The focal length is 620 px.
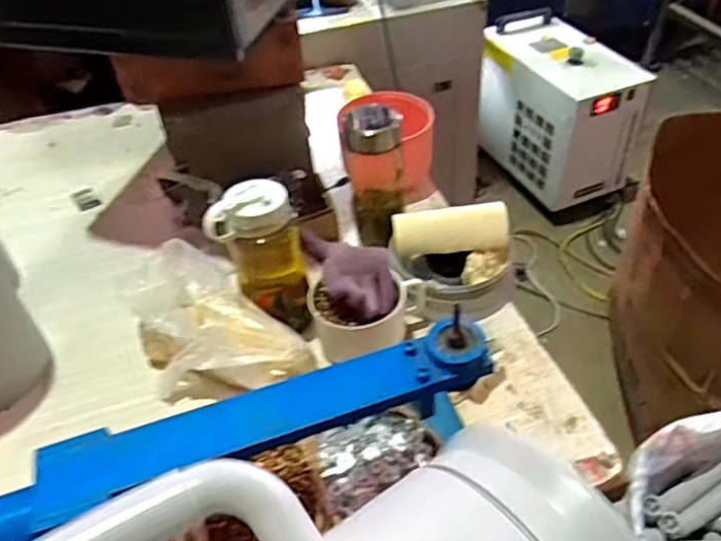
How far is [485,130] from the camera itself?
6.955 ft

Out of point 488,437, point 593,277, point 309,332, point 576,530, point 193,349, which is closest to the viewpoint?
point 576,530

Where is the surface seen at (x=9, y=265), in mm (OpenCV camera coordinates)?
(-472, -6, 896)

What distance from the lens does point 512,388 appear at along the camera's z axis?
27.34 inches

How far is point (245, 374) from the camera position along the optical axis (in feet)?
2.270

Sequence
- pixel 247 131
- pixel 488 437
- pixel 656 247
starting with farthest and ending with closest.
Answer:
pixel 656 247 → pixel 247 131 → pixel 488 437

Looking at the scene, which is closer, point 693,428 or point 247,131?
point 693,428

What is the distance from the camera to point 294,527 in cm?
30.9

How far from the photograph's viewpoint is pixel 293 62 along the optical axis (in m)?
0.838

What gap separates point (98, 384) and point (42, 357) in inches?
2.82

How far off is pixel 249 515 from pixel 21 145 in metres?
1.027

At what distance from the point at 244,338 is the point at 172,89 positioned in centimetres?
34.5

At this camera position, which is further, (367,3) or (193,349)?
(367,3)

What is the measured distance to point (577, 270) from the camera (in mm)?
1835

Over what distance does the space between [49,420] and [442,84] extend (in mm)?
1121

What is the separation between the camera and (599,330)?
158.9 cm

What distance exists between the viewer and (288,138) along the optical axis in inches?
35.43

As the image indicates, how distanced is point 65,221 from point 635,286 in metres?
1.030

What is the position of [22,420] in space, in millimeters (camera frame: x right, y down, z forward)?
(-371, 167, 726)

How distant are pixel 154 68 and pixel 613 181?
5.282 ft

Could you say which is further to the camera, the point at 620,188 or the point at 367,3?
the point at 620,188

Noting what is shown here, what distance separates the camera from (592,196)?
198.7 cm

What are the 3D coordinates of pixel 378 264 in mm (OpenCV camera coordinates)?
(23, -7, 741)
